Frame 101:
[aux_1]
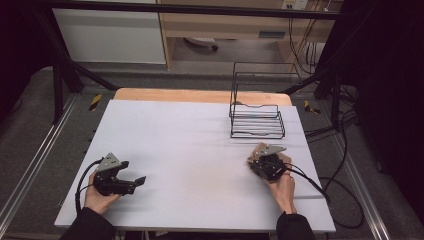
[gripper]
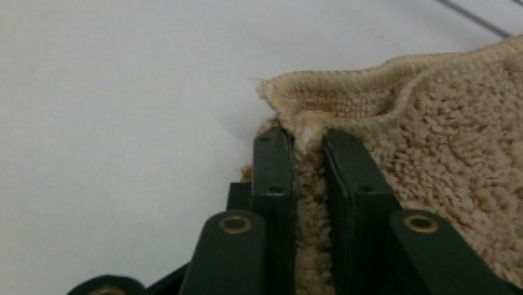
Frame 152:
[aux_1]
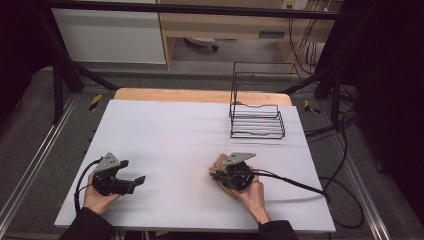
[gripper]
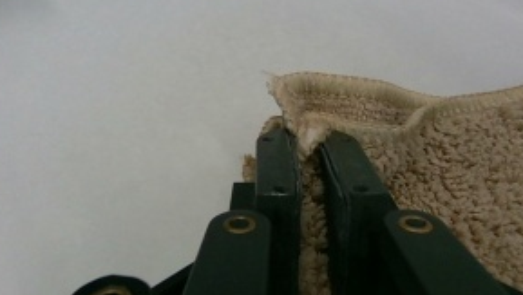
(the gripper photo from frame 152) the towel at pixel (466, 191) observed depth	10.8 centimetres
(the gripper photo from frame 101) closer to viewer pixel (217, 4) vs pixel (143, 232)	pixel (143, 232)
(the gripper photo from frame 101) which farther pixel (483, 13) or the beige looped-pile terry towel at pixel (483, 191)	pixel (483, 13)
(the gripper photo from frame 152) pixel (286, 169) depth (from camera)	8.4 centimetres
